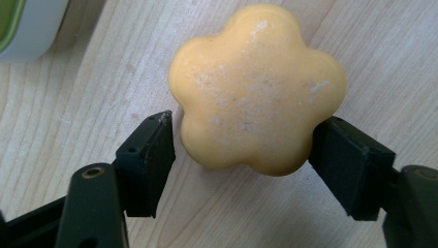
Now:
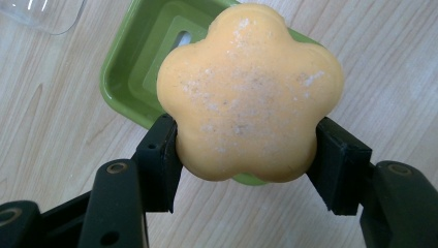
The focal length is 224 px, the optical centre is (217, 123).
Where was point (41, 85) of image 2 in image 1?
out of view
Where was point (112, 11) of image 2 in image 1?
out of view
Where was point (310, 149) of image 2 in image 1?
on the gripper
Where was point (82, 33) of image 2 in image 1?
out of view
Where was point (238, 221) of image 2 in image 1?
[35, 139]
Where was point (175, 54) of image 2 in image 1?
moved
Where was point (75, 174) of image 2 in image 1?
out of view
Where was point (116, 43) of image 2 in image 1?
out of view
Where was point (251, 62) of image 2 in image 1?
moved
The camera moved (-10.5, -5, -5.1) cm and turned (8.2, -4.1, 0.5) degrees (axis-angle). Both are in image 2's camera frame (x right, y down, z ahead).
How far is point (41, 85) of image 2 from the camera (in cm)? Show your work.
Match in image 1: out of view, so can't triangulate
Estimated depth: about 18.2 cm
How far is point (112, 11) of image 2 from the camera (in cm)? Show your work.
Match in image 1: out of view, so can't triangulate
Estimated depth: about 16.9 cm
